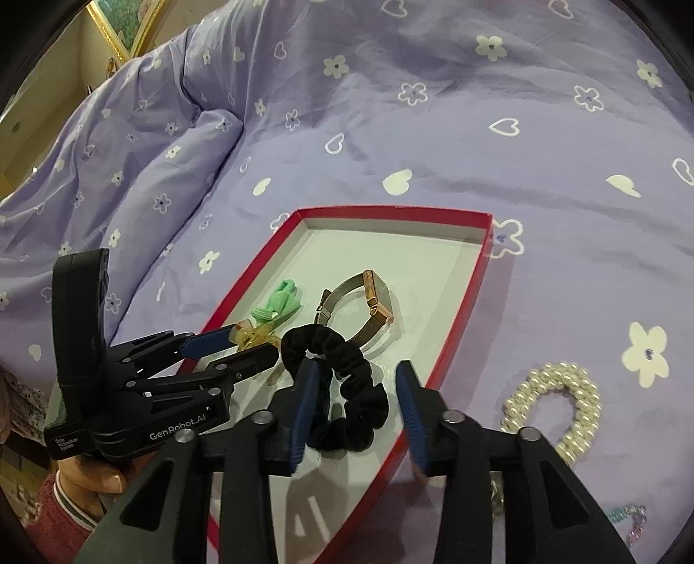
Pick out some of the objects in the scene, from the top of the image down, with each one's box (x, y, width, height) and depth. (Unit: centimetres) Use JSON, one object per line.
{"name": "red and white tray", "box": [205, 206, 287, 358], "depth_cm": 19.6}
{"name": "wristwatch", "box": [314, 270, 80, 77], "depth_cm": 17.0}
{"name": "green hair tie", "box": [251, 279, 50, 47], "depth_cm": 22.4}
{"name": "black velvet scrunchie", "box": [281, 324, 107, 128], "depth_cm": 13.7}

